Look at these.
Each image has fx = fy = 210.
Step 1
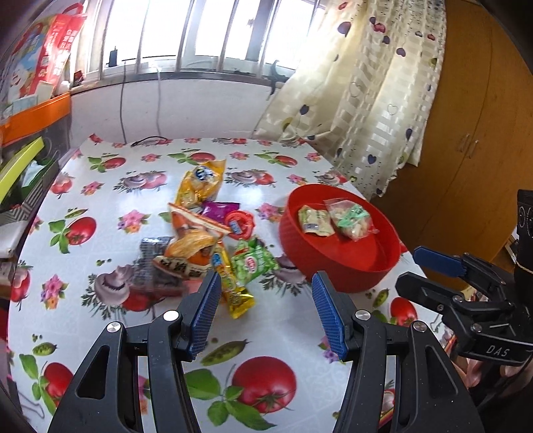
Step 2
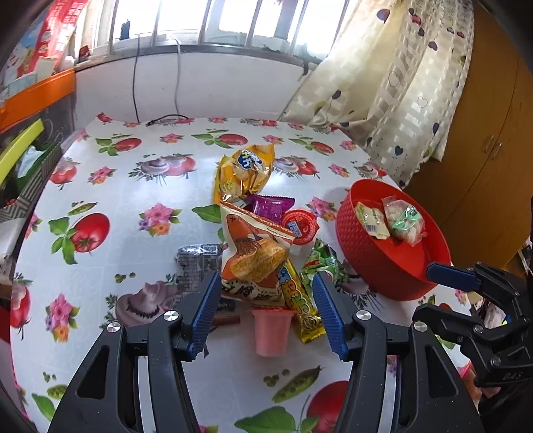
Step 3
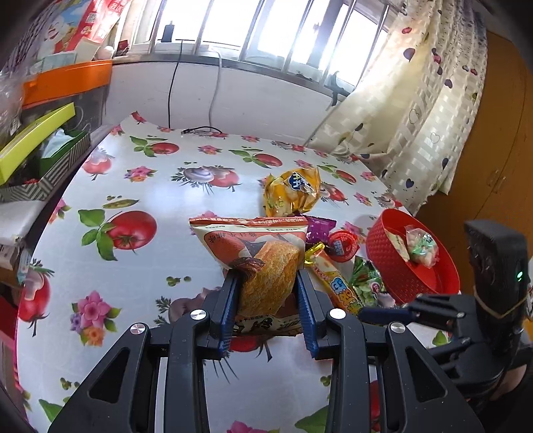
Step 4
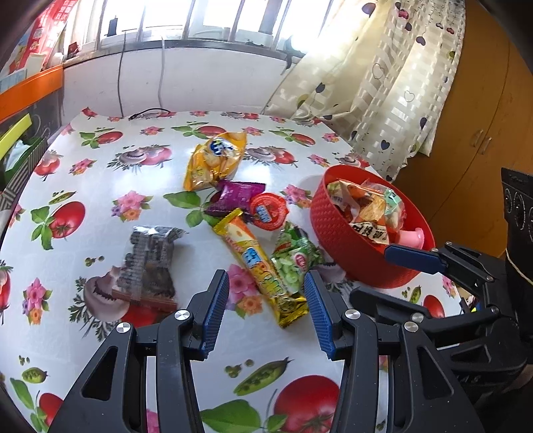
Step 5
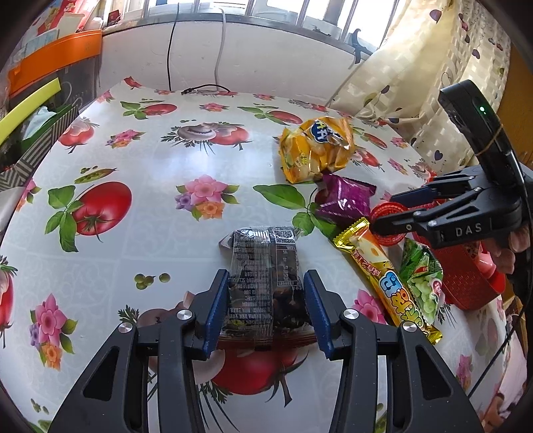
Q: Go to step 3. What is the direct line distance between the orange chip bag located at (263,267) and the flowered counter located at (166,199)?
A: around 225 mm
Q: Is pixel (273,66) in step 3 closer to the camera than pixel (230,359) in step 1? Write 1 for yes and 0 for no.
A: 0
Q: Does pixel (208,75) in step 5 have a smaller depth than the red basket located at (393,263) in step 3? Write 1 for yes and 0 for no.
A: 0
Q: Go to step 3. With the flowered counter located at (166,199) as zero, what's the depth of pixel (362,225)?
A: around 102 mm
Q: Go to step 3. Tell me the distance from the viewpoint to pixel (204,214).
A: around 270 mm
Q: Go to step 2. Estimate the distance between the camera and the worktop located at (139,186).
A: around 269 mm
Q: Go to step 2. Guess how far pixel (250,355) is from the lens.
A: around 157 mm
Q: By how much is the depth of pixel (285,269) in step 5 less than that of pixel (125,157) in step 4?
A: 174 mm
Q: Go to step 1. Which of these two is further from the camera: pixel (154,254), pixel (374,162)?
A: pixel (374,162)
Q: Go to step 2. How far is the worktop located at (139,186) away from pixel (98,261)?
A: around 138 mm
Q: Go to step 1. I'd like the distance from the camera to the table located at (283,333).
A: around 213 mm
